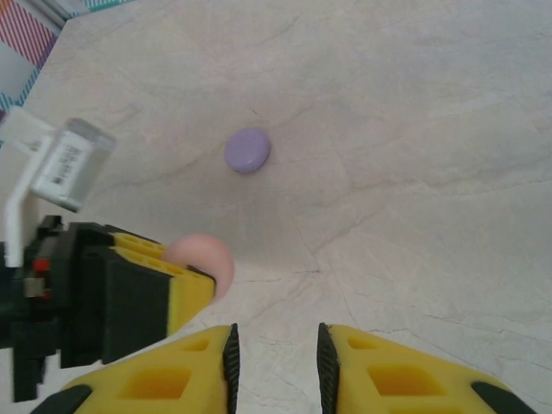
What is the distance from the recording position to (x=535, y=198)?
0.276 meters

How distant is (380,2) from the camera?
412 millimetres

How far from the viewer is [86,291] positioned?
0.191m

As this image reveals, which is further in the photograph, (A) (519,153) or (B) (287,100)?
(B) (287,100)

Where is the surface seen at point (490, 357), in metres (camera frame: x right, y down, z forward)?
(0.143, 0.100, 0.251)

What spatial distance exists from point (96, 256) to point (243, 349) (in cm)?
17.6

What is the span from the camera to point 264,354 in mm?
315

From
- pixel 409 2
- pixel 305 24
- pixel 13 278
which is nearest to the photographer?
pixel 13 278

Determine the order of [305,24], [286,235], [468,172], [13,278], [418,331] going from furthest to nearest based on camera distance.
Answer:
[305,24] > [286,235] > [468,172] > [418,331] > [13,278]

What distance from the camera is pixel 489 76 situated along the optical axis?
1.070ft

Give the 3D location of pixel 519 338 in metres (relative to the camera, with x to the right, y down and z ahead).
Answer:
(0.161, 0.087, 0.249)

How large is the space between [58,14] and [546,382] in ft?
3.157

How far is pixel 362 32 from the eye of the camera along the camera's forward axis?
1.331ft

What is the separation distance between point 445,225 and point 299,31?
29.1 cm

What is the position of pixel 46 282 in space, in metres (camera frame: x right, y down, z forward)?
(-0.106, 0.035, 0.171)

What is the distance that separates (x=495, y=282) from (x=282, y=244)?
6.75 inches

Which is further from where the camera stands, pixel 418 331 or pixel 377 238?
pixel 377 238

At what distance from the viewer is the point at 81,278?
0.190 meters

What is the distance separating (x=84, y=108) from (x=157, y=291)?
491 millimetres

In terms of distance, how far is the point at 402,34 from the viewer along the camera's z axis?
382 millimetres

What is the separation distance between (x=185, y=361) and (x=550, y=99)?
0.347 meters

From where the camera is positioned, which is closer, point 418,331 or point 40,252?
point 40,252

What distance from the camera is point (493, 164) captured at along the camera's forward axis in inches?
11.70
